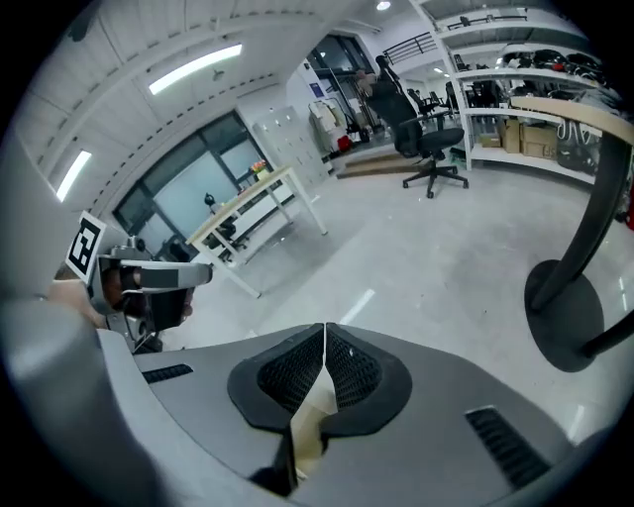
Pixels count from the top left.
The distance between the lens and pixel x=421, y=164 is 1.48 m.
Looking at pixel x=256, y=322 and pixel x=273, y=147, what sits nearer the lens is pixel x=256, y=322.
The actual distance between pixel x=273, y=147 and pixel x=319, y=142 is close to 1.41 m.
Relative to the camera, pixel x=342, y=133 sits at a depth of 3.32 m.
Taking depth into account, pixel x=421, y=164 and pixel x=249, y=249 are 2.82 m apart.
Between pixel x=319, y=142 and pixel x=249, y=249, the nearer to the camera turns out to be pixel x=249, y=249.
